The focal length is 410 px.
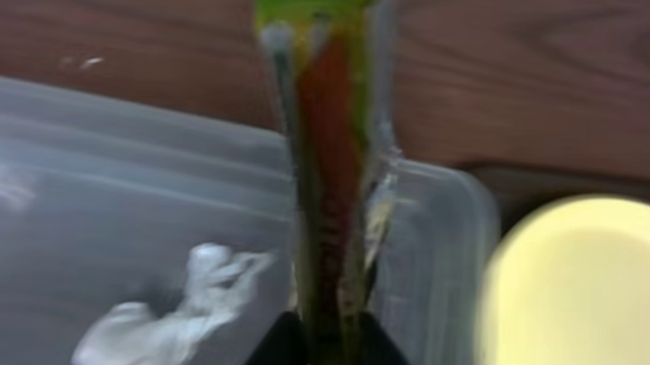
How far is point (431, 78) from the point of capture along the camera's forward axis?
0.304 metres

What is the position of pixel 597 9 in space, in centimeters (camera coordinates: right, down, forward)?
(22.5, -14.3, 33.9)

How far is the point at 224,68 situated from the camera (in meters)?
0.294

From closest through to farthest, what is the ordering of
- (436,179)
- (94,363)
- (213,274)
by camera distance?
(436,179) < (94,363) < (213,274)

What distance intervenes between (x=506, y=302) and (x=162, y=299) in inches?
7.91

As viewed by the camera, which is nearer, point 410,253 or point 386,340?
point 386,340

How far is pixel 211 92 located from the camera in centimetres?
28.6

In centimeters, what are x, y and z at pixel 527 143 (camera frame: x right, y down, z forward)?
(14.3, -2.8, 29.1)

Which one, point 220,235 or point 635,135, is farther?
point 635,135

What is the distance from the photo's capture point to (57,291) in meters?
0.231

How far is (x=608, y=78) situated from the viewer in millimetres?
316

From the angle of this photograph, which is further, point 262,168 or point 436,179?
point 262,168

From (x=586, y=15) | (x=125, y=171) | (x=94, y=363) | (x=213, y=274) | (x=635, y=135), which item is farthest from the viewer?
(x=586, y=15)

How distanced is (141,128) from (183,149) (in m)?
0.033

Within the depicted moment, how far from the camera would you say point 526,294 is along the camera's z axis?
247 mm

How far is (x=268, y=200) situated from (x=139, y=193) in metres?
0.080

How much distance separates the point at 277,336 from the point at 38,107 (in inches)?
10.92

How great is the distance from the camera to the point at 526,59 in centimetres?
31.6

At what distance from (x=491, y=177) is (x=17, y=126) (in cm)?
31.3

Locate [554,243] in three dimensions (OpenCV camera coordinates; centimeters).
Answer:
(14.3, 3.8, 25.5)

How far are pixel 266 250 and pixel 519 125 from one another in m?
0.199

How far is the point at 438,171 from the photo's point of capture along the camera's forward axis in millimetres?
164

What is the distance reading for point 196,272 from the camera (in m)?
0.236
